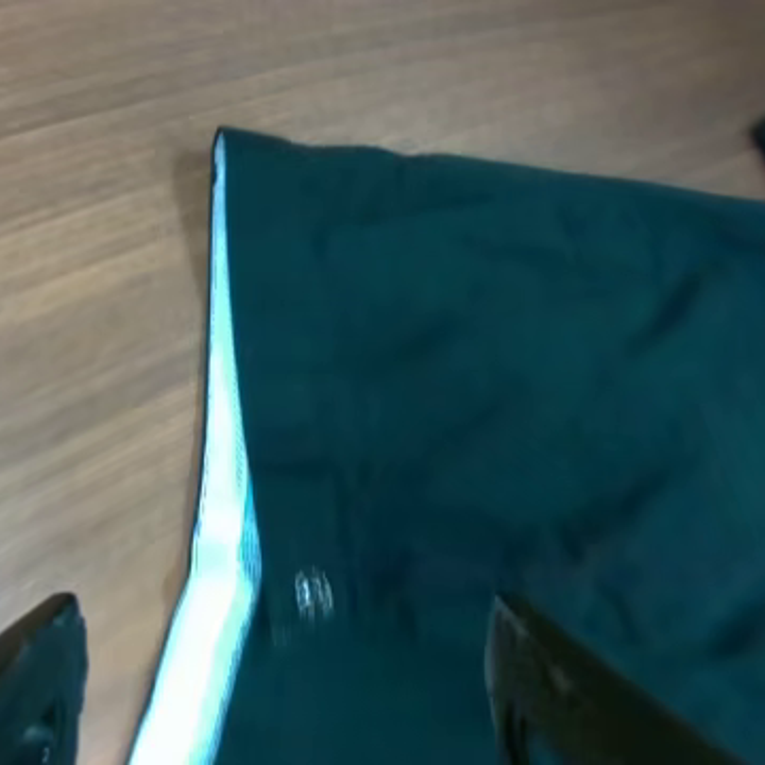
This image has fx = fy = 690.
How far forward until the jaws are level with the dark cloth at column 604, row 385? About 26.2 cm
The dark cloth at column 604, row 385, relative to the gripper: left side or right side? Right
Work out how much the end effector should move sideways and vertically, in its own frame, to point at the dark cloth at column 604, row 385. 16.8 cm to the right, then 9.1 cm down
